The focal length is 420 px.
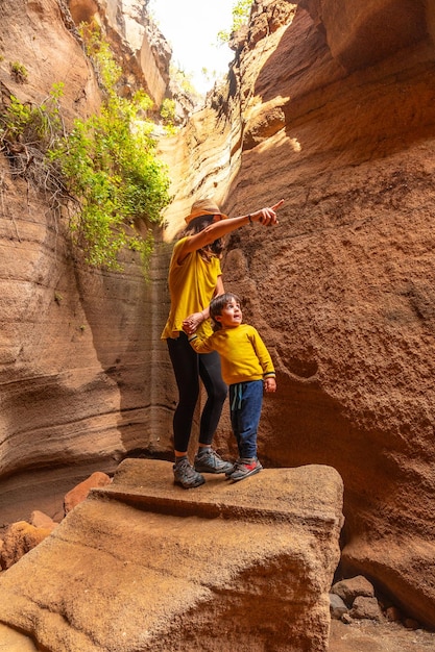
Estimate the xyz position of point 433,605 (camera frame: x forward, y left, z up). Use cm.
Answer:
(252, -130, -168)

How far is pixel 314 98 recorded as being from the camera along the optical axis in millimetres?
4184

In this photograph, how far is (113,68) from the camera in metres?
6.62

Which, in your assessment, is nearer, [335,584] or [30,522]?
[335,584]

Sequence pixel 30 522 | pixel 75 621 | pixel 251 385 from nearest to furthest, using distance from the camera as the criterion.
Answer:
pixel 75 621, pixel 251 385, pixel 30 522

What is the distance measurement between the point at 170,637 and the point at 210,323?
1697 millimetres

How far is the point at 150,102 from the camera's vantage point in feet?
24.9

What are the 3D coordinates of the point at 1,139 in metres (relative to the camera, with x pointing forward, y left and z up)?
(4.16, 2.14, 1.85)

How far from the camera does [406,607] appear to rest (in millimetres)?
2701

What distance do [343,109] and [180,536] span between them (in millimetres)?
3752

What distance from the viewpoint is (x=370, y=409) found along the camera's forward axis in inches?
118

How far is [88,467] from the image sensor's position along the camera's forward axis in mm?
4801

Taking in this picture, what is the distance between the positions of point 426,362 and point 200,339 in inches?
60.2

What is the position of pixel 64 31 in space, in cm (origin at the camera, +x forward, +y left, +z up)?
(547, 200, 384)

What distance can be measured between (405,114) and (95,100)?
419 centimetres

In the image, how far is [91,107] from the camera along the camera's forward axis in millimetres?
5574

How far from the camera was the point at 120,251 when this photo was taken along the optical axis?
5.50 m

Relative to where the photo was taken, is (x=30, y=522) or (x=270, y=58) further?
(x=270, y=58)

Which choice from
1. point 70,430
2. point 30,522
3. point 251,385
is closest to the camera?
point 251,385

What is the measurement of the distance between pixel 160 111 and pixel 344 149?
22.9ft

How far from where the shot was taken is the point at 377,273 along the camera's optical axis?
3172 millimetres

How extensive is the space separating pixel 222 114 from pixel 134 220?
2263 mm

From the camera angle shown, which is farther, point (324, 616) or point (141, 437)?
point (141, 437)
